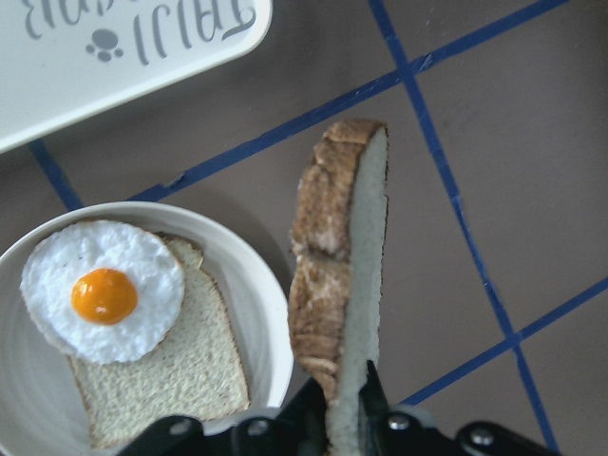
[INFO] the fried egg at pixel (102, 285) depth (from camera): 10.2 in
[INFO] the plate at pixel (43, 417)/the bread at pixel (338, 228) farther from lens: The plate
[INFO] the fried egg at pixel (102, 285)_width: 3.6 in
